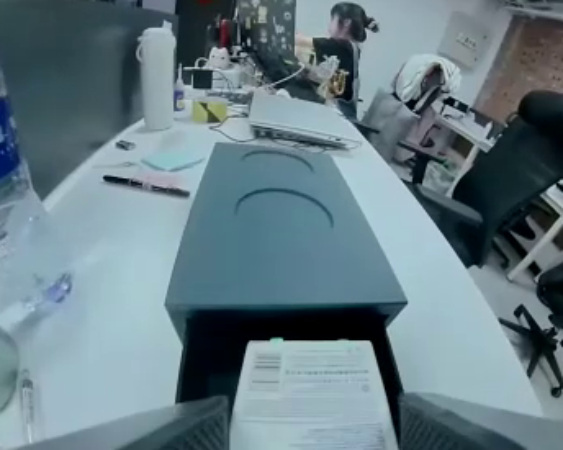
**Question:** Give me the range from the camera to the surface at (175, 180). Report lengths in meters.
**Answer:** 0.358 meters

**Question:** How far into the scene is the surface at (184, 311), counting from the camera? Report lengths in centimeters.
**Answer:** 12.7 centimeters

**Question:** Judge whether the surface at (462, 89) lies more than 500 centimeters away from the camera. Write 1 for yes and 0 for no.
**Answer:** 0

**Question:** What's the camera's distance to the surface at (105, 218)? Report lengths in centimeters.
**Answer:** 28.1 centimeters

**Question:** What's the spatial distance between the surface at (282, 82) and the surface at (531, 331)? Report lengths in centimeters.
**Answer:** 192.0 centimeters

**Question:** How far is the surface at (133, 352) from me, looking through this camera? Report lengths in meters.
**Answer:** 0.161 meters

